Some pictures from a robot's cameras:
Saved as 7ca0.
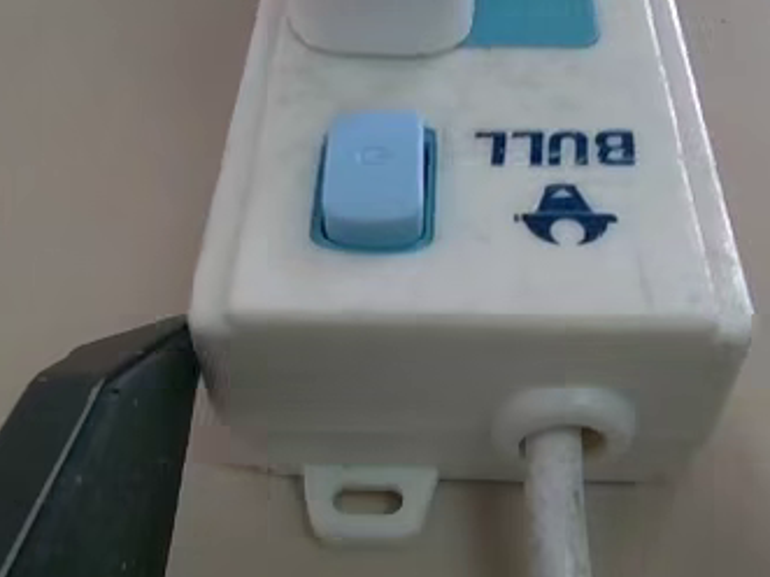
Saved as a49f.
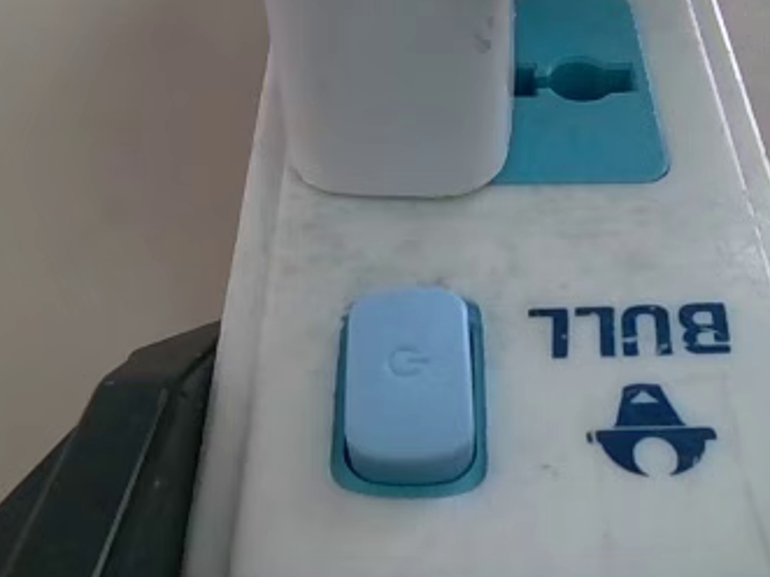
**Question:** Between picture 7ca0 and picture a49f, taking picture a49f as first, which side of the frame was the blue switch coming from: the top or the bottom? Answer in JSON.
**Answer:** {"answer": "the bottom"}

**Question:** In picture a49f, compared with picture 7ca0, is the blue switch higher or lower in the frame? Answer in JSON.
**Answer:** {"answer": "lower"}

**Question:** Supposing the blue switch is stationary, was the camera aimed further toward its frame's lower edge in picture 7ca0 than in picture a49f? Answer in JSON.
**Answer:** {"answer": "yes"}

